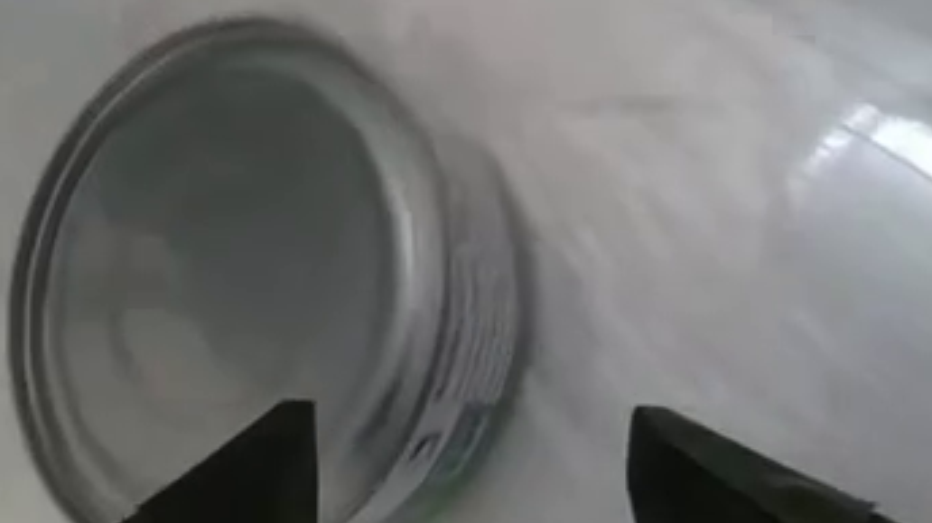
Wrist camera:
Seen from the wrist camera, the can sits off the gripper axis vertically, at 0.5 in up.
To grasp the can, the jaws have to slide left.
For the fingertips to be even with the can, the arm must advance 1.2 in.
